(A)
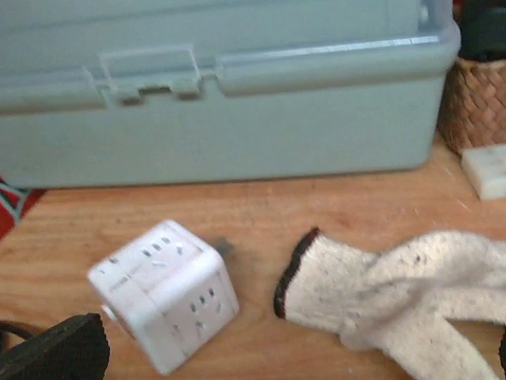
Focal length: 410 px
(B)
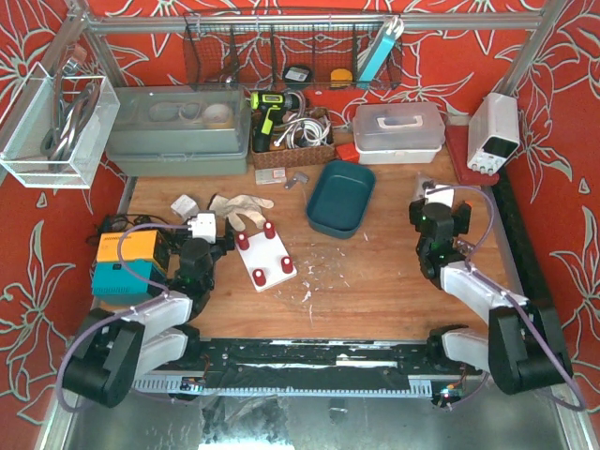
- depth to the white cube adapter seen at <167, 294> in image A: 0.210 metres
